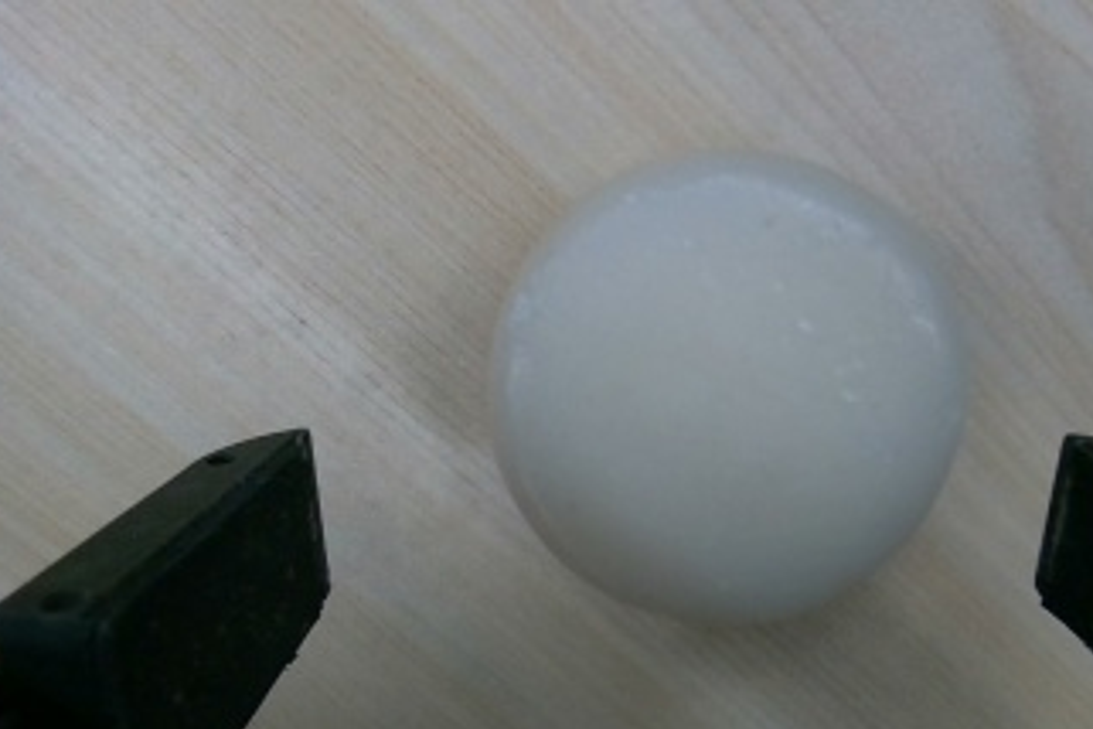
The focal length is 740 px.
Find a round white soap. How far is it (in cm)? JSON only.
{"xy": [730, 386], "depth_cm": 9.4}
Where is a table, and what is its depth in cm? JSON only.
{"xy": [151, 206], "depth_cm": 12.8}
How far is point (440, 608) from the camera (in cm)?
14.2
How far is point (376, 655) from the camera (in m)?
0.14
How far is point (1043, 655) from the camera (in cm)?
14.2
